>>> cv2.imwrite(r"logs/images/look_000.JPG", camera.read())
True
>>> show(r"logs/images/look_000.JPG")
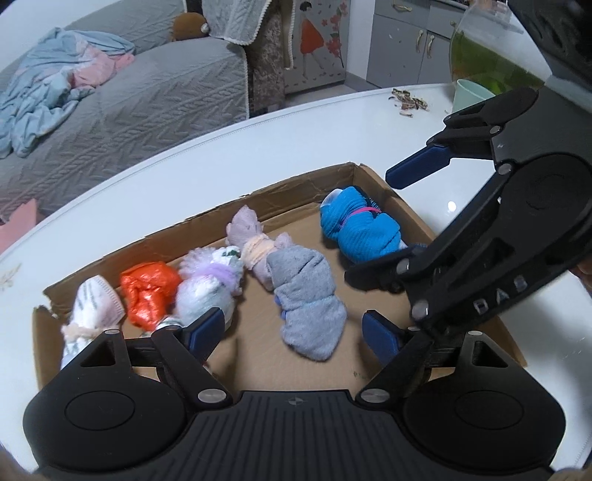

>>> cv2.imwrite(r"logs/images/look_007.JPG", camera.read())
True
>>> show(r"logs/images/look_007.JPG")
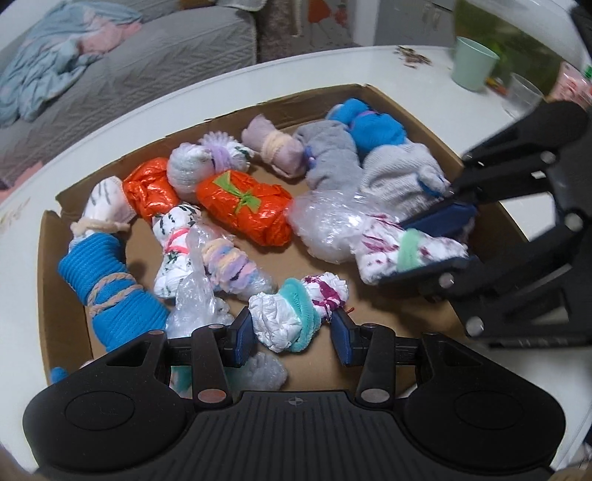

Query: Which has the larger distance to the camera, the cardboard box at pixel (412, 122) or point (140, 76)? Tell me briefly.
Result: Point (140, 76), I'd say.
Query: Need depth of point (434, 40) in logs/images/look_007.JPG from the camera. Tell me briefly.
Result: 796 mm, roughly.
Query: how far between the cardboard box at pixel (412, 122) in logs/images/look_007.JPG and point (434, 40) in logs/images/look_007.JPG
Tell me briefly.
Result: That's roughly 1097 mm.
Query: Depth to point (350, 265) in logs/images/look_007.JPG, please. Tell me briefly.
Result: 172 mm from the camera.
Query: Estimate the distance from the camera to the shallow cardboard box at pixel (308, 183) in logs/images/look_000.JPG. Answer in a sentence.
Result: The shallow cardboard box at pixel (308, 183) in logs/images/look_000.JPG sits about 215 mm away.
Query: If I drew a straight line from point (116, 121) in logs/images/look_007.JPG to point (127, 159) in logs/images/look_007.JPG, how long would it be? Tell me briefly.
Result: Best guess: 170 mm.
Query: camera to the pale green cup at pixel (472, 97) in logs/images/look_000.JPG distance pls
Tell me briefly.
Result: I'd estimate 276 mm.
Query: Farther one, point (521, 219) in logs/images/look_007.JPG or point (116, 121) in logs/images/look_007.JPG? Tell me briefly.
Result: Probably point (116, 121) in logs/images/look_007.JPG.
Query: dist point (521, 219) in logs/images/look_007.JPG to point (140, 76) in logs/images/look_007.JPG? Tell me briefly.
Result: Looks like 989 mm.
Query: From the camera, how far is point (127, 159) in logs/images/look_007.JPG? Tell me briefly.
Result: 170 mm.
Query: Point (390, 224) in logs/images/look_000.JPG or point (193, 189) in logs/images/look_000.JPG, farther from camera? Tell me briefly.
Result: Point (193, 189) in logs/images/look_000.JPG.
